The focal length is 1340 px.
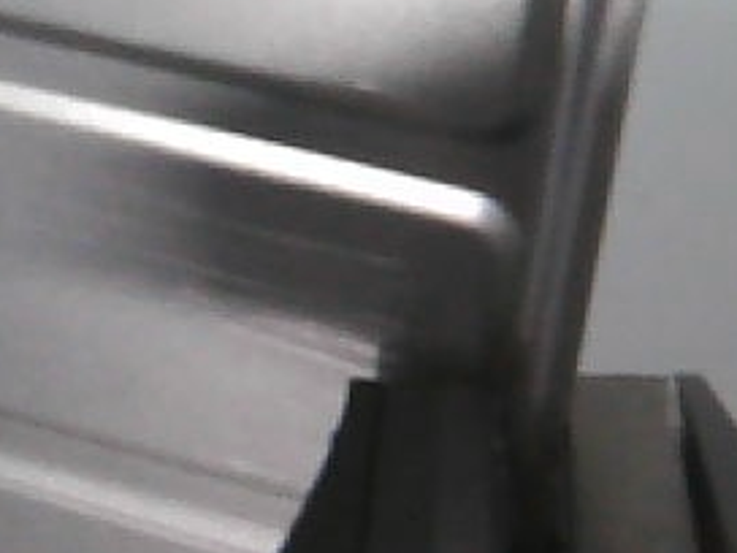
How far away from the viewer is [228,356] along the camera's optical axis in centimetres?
13.5

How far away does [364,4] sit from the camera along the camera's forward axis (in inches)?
4.55

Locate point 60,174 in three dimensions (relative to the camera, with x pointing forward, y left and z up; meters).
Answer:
(0.132, 0.029, 0.010)

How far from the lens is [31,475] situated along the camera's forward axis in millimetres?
148

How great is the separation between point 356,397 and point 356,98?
2.6cm

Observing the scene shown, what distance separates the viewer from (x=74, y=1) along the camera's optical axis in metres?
0.13

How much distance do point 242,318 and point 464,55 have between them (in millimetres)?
36

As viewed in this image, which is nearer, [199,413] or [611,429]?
[611,429]

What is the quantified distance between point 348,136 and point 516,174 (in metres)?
0.02

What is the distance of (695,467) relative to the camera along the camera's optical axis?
0.10 meters

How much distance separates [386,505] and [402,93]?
3.7cm

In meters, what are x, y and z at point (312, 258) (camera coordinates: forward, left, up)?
(0.123, 0.005, 0.002)

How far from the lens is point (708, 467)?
100 mm

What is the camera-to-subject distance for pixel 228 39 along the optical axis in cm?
12.3

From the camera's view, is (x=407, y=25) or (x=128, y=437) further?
(x=128, y=437)

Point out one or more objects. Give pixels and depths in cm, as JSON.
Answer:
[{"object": "tray", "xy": [55, 44], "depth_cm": 12.8}]

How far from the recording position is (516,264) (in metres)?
0.12
